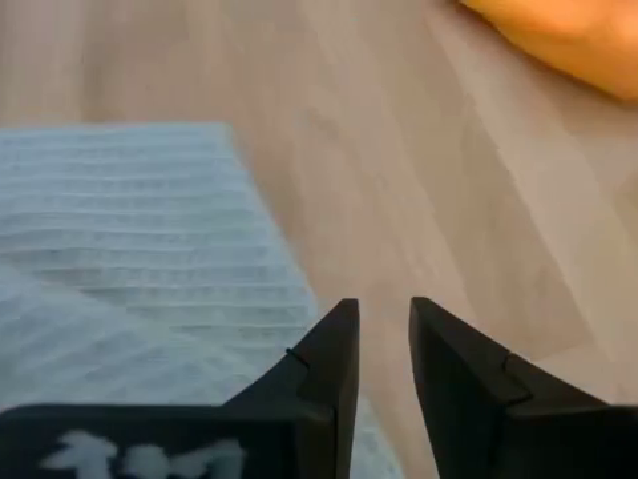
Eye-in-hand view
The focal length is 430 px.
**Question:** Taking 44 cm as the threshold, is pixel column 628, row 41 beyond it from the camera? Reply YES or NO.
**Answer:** NO

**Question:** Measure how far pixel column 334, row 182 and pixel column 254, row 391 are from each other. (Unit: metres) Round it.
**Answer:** approx. 0.15 m

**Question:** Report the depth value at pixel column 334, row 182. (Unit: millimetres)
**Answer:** approx. 205 mm

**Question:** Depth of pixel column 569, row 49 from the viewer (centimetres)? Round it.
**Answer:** approx. 23 cm

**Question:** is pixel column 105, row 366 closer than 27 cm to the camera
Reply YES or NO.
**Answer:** YES

